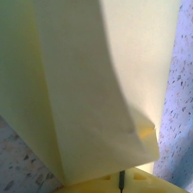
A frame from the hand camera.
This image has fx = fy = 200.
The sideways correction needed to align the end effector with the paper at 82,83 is 0.012 meters to the left.
